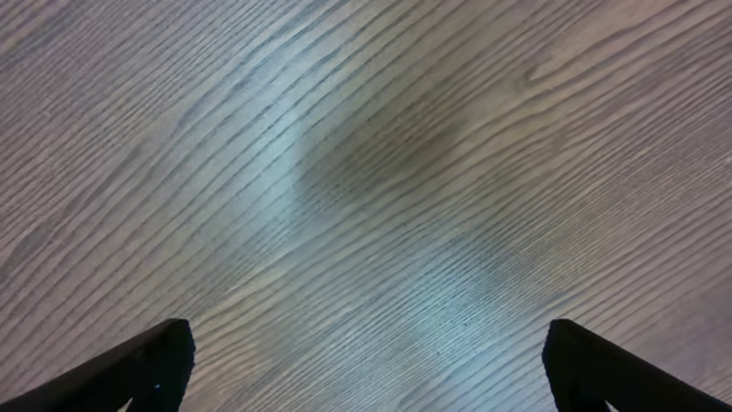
In camera coordinates, the spot at pixel (323, 206) has a depth of 0.272 m.
The spot at pixel (527, 102) is at a depth of 0.261 m.
In this image, the depth of the spot at pixel (612, 248) is roughly 0.293 m.
The straight-line distance between the spot at pixel (612, 248) and the spot at pixel (445, 275) is 0.136 m.
The image puts the spot at pixel (643, 166) at a depth of 0.278 m.
The spot at pixel (364, 286) appears at a camera distance of 0.289 m.
The camera sees the spot at pixel (190, 308) at a depth of 0.286 m.
